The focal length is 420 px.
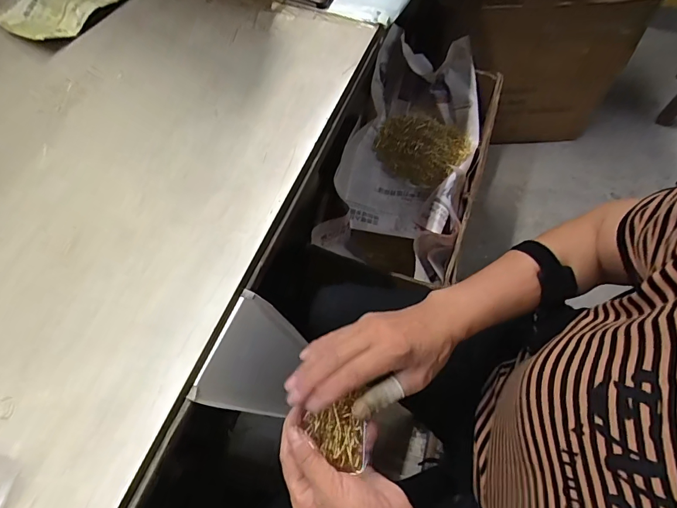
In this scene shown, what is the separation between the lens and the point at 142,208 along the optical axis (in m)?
0.479

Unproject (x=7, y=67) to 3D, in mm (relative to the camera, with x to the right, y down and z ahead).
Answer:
(-474, -267, 596)

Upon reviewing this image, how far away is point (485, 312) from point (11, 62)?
2.378ft

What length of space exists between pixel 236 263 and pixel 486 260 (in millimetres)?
967

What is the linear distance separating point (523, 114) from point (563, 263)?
3.766 ft

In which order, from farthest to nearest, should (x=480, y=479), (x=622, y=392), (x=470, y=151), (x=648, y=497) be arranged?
(x=470, y=151) → (x=480, y=479) → (x=622, y=392) → (x=648, y=497)

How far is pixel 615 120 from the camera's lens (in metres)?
1.541

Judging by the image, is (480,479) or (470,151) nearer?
(480,479)

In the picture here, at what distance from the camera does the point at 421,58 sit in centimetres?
102.4

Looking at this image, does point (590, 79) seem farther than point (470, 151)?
Yes

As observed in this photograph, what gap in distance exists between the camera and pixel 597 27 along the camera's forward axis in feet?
3.656

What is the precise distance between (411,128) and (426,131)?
37 mm

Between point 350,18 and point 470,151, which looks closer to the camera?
point 350,18

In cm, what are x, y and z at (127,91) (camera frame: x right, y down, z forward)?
(-28.5, -22.0, 56.3)

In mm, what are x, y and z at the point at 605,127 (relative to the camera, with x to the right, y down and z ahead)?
(988, -467, 1537)

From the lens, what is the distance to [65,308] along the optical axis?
1.371ft

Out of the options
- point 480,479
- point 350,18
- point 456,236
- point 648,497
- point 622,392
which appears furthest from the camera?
point 456,236

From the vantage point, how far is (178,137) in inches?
20.77

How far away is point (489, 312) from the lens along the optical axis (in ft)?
1.253

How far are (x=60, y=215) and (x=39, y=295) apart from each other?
0.099 metres

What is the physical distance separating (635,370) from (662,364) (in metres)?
0.015

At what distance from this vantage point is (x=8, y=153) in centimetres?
51.7

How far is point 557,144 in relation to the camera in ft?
5.023
